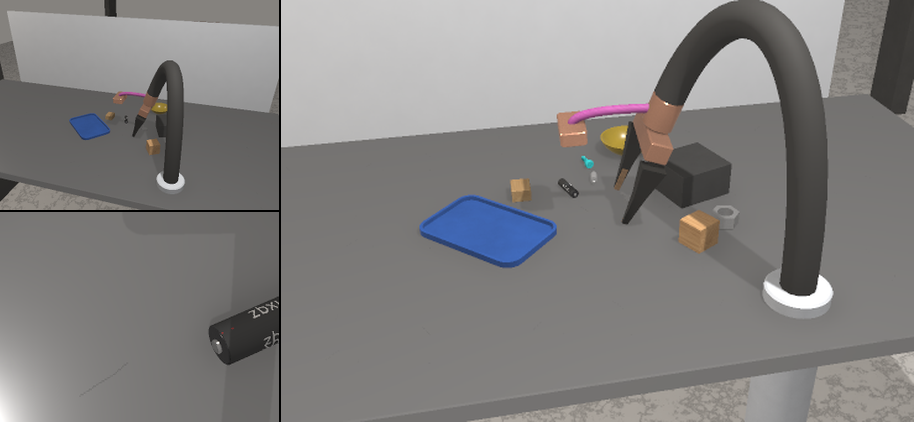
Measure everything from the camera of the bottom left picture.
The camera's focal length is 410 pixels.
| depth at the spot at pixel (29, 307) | 134 mm |
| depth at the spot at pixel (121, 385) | 139 mm |
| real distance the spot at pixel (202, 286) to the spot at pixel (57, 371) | 58 mm |
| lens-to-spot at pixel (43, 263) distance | 135 mm |
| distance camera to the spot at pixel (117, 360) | 139 mm |
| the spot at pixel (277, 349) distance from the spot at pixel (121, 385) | 57 mm |
